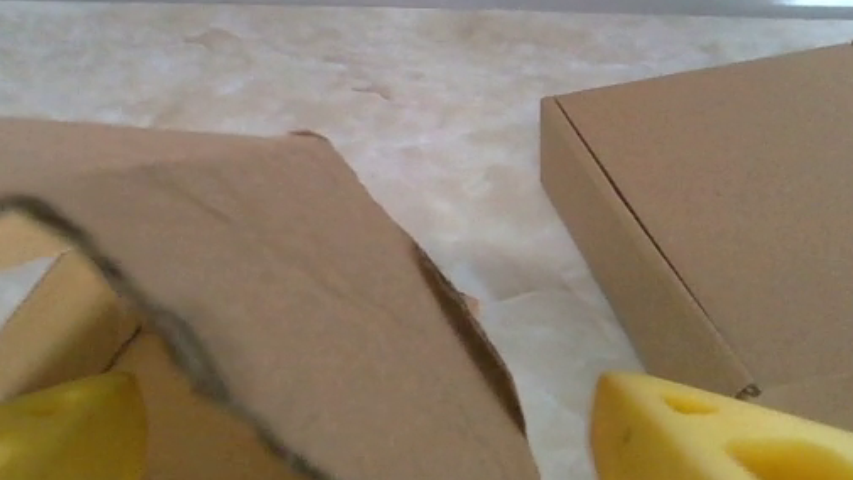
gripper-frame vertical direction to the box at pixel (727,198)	Down.
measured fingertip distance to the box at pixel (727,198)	19.4 centimeters.
